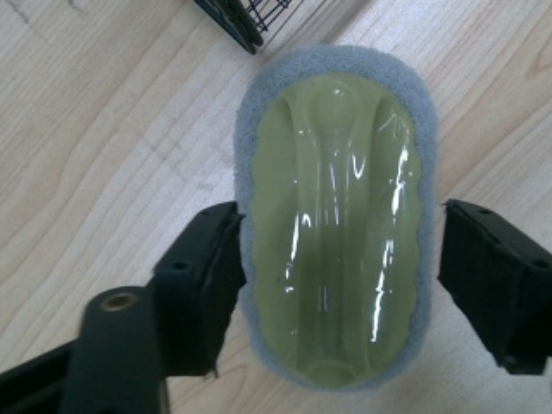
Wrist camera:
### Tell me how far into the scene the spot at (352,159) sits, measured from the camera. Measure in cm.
12.0 centimeters

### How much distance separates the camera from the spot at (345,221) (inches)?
4.8 inches

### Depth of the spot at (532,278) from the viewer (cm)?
6.6 centimeters

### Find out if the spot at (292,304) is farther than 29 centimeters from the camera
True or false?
false

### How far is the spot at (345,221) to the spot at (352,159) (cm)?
2.0 centimeters

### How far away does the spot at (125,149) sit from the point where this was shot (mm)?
180 millimeters

